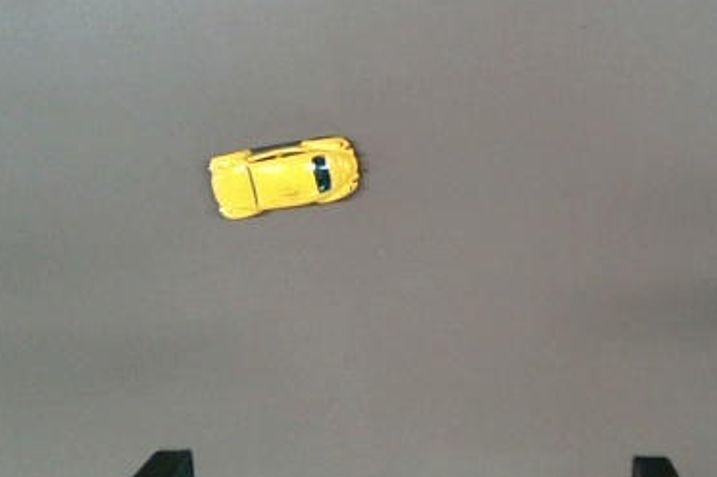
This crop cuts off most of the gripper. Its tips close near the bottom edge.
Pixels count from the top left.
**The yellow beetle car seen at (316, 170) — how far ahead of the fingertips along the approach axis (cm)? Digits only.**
36.0

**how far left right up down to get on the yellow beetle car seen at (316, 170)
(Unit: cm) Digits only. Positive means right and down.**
-9.1, -4.0

